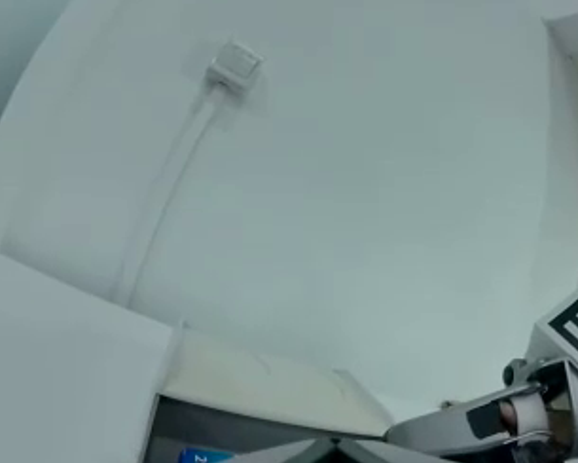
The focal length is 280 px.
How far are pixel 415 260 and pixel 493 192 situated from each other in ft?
1.25

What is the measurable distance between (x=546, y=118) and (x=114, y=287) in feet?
4.92

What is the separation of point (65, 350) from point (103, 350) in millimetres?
56

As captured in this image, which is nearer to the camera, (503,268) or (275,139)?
(275,139)

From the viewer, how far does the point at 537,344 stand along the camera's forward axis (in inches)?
5.64

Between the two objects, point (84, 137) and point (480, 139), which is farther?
point (480, 139)

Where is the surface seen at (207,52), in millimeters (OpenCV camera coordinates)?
(-173, -376, 575)

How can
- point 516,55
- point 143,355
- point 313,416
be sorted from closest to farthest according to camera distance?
point 313,416, point 143,355, point 516,55

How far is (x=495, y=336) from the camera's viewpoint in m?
0.85

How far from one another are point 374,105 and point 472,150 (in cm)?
34.9

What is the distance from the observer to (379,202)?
690 mm

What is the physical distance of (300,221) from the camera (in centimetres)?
64.5

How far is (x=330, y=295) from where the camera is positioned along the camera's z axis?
2.196 ft

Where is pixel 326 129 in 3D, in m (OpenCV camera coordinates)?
(0.081, -0.231, 0.649)

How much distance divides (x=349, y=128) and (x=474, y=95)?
0.46 metres

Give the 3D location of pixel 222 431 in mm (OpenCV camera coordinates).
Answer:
(-64, 172, 212)

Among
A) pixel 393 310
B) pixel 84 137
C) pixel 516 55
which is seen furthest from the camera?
pixel 516 55

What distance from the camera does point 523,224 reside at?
33.39 inches

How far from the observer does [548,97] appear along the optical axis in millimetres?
867

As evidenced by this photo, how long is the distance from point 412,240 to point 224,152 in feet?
1.65

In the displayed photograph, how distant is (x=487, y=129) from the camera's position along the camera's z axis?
77.3cm

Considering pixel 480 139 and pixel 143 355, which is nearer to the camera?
pixel 143 355

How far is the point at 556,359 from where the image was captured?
4.74 inches
